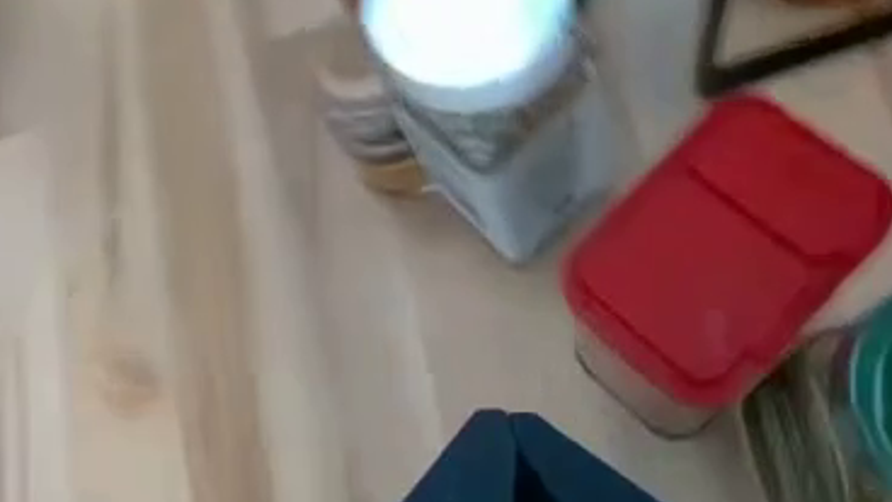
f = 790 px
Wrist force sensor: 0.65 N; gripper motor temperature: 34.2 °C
Checking: how far is the red tin seen at 721,248 from my camera right now? [millimeters]
165 mm
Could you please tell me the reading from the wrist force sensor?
0.65 N
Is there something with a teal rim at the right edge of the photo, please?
Yes, there is something with a teal rim at the right edge.
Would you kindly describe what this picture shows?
A slightly blurry view looks down on a pale wooden surface holding a clear container with a red lid, a grey container with a brightly lit top, and a few other items.
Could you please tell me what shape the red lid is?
Rectangular with rounded corners
